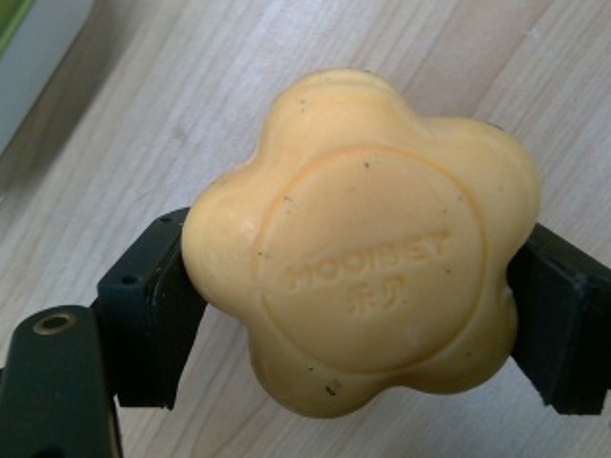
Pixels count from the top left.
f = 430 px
Question: Planning a pinch grasp on the soap: how wide is it?
Answer: 5.5 centimetres

Question: The soap is how far from the camera?
Answer: 5.8 centimetres

